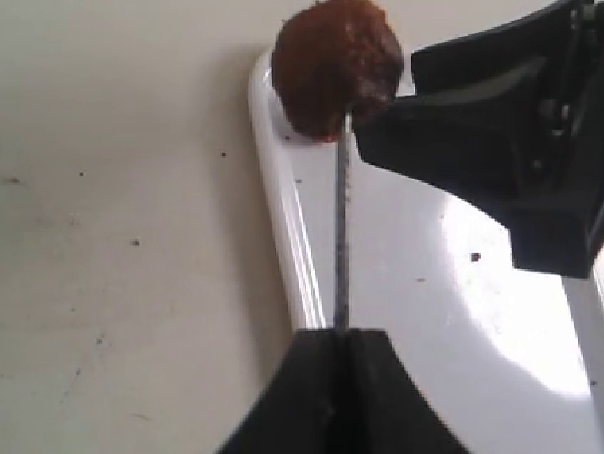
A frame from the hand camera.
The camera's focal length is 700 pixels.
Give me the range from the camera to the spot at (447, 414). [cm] 32.0 cm
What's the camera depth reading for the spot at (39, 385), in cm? 23.4 cm
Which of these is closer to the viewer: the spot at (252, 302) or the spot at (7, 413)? The spot at (7, 413)
